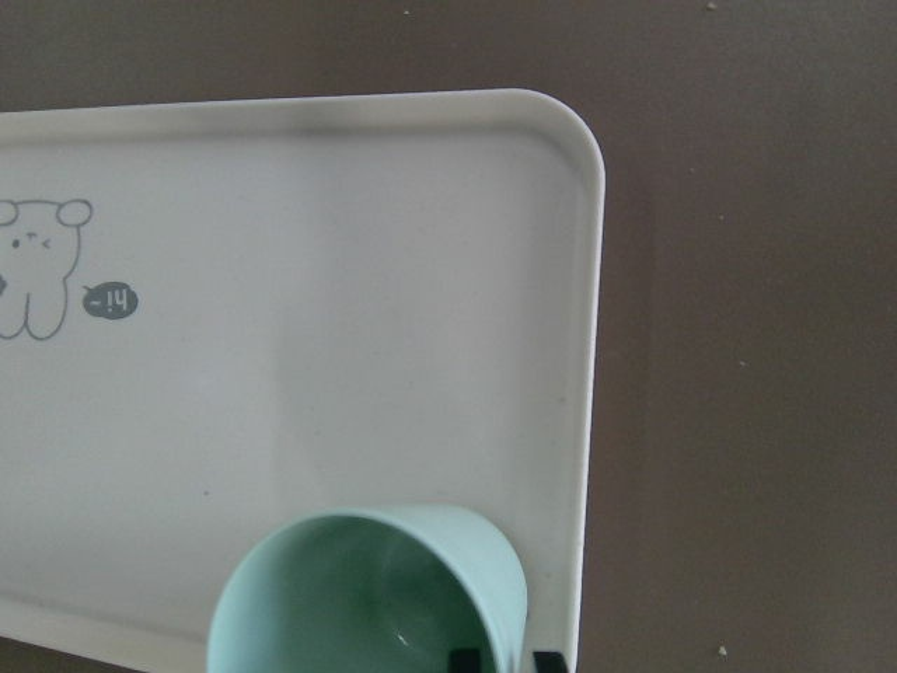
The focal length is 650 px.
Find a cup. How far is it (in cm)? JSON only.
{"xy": [407, 588], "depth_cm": 22.4}
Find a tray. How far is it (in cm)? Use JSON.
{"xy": [282, 309], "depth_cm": 25.6}
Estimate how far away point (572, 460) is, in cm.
22.3
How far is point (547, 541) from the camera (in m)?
0.22
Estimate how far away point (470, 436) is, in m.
0.23
